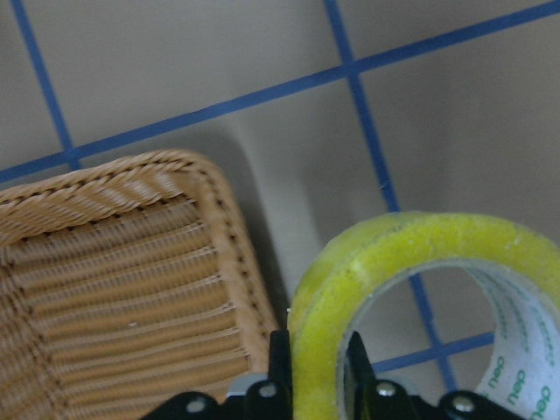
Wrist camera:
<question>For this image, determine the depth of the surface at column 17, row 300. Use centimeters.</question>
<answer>Estimated at 33.3 centimeters.</answer>
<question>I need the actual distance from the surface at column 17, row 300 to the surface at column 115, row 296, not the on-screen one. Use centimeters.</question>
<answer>My estimate is 8.2 centimeters.</answer>
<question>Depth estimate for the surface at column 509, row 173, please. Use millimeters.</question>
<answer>The surface at column 509, row 173 sits about 315 millimeters away.</answer>
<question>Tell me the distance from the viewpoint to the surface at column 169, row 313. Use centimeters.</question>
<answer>Somewhere near 32.9 centimeters.</answer>
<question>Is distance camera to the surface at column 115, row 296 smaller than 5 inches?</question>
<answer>nope</answer>
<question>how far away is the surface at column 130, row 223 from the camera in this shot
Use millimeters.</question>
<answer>I'd say 324 millimeters.</answer>
